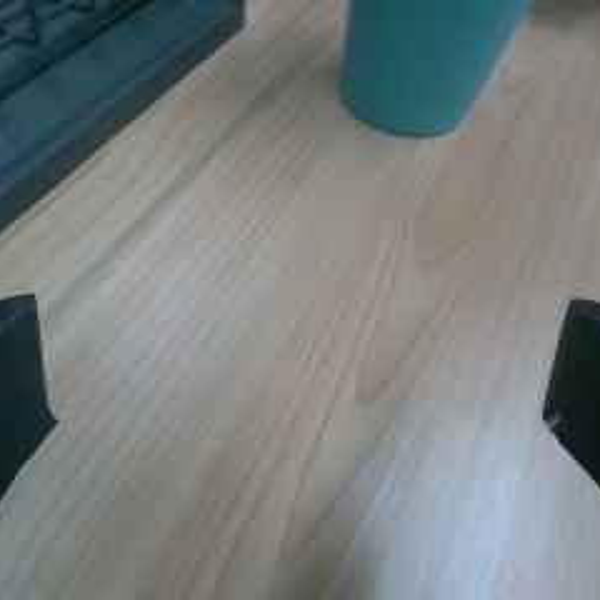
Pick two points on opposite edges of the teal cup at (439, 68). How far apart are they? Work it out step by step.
Physical size: about 6.0 cm
Opposite edges: (341, 68), (493, 68)
Size in pixels = 493 - 341 = 152 px
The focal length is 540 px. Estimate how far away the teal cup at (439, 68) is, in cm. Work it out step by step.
Depth = focal length * physical size / size in pixels = 540 * 6.0 / 152 = 21.3 cm
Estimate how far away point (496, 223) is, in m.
0.206
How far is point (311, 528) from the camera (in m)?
0.137
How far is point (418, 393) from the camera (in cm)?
16.2
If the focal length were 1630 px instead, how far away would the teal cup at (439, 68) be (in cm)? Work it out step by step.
Depth = focal length * physical size / size in pixels = 1630 * 6.0 / 152 = 64.3 cm
